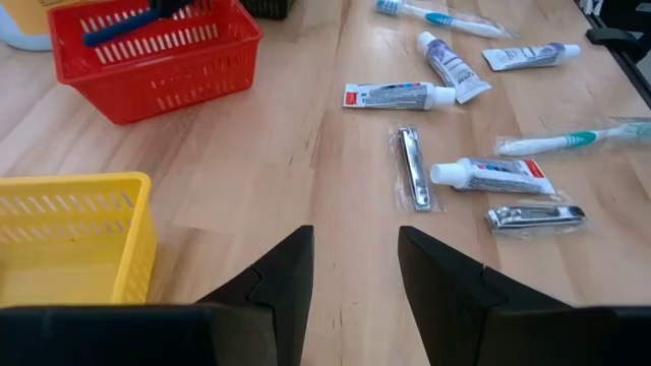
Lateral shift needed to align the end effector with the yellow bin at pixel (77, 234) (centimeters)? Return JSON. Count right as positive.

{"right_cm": -17.2}

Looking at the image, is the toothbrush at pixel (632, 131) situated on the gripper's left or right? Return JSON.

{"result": "right"}

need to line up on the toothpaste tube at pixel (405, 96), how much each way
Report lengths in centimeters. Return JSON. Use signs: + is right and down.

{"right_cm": 6.1, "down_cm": -3.0}

